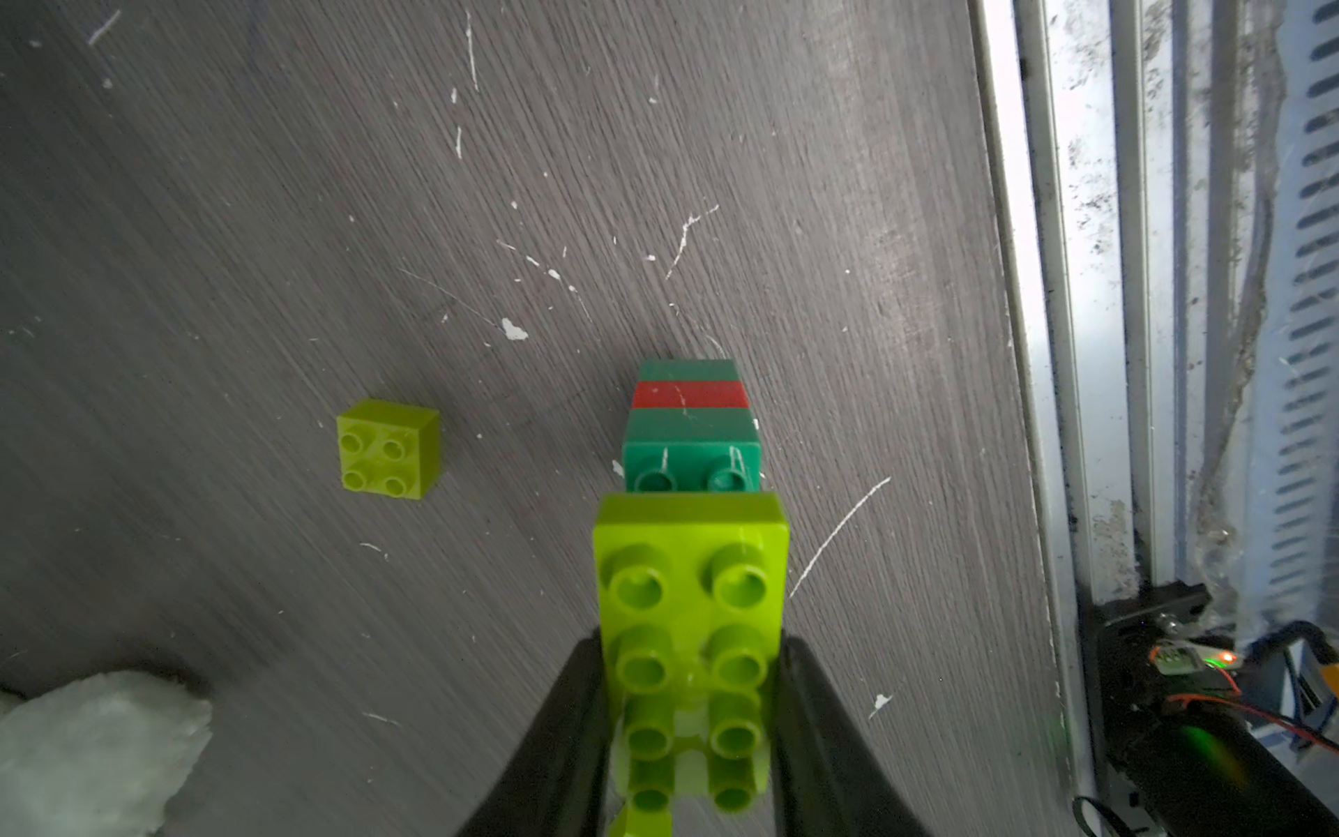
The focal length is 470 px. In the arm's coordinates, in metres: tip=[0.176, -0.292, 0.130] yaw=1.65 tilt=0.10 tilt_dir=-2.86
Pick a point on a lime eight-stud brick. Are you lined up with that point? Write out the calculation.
Lime eight-stud brick: pixel (690, 553)
Spot straight below the gripper: (682, 667)
Gap right in the image ≈ 0.001 m
Gap up in the image ≈ 0.036 m
Image right, in the arm's axes = (cos(yaw), sin(yaw)) = (cos(1.65), sin(1.65)) = (-0.079, 0.997)
Image up, in the arm's axes = (-sin(yaw), cos(yaw)) = (-0.997, -0.079)
Move = gap right · image right + gap up · image up = 0.001 · (-0.079, 0.997) + 0.036 · (-0.997, -0.079) = (-0.036, -0.002) m
New position = tip + move = (0.176, -0.292) + (-0.036, -0.002) = (0.140, -0.294) m
Length of the move = √((-0.036)² + (-0.002)²) = 0.036 m
Lined up (within 0.02 m)? 0.036 ≥ 0.02, so no
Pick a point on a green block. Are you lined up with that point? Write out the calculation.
Green block: pixel (388, 434)
Spot straight below the gripper: (682, 667)
Gap right in the image ≈ -0.121 m
Gap up in the image ≈ 0.002 m
Image right, in the arm's axes = (cos(yaw), sin(yaw)) = (cos(1.65), sin(1.65)) = (-0.079, 0.997)
Image up, in the arm's axes = (-sin(yaw), cos(yaw)) = (-0.997, -0.079)
Move = gap right · image right + gap up · image up = -0.121 · (-0.079, 0.997) + 0.002 · (-0.997, -0.079) = (0.008, -0.121) m
New position = tip + move = (0.176, -0.292) + (0.008, -0.121) = (0.184, -0.413) m
Length of the move = √(0.008² + (-0.121)²) = 0.121 m
Lined up (within 0.02 m)? 0.121 ≥ 0.02, so no
